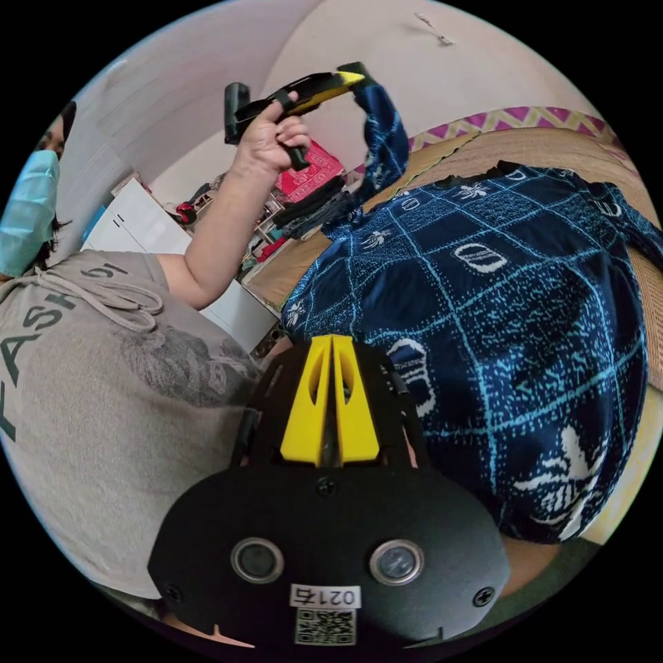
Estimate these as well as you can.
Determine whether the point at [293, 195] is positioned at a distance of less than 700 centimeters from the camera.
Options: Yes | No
Yes
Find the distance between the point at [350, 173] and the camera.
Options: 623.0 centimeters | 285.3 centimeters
285.3 centimeters
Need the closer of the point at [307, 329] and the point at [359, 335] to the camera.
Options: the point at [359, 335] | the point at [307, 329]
the point at [359, 335]
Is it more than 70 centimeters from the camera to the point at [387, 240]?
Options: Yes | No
No
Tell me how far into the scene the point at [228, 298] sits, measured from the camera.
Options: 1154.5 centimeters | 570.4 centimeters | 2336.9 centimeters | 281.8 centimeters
281.8 centimeters
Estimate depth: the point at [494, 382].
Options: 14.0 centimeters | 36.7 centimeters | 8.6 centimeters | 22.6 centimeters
14.0 centimeters
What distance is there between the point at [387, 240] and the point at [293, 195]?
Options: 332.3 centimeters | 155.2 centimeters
332.3 centimeters
